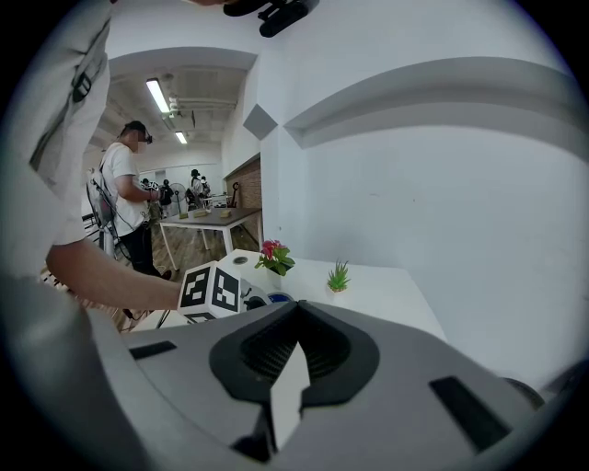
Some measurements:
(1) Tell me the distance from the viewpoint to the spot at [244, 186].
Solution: ~2.49 metres.
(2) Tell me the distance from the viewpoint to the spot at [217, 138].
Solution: ~3.84 metres.
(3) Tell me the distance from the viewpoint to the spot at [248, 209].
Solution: ~1.74 metres.
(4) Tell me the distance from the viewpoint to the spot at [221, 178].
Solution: ~4.39 metres.
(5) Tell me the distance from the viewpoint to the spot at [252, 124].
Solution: ~0.88 metres.
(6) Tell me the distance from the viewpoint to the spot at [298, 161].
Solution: ~0.89 metres.
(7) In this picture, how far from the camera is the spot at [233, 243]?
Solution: ~2.48 metres.
